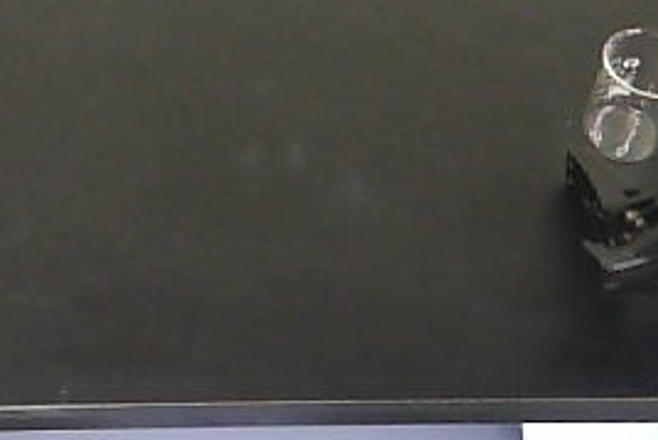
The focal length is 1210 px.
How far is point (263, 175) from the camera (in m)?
0.648
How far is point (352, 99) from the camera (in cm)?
67.8
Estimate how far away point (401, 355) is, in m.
0.574
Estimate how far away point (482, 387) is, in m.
0.566
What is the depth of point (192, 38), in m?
0.713
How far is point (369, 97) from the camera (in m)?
0.677
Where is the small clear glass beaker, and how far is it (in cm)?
(642, 70), 65.2 cm
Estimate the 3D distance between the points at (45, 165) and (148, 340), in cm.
12.2
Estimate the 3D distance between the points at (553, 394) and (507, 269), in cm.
6.7
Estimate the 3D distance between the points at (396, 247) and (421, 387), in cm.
7.9
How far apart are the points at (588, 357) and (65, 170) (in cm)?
28.3
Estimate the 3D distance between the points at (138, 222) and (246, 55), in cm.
13.1
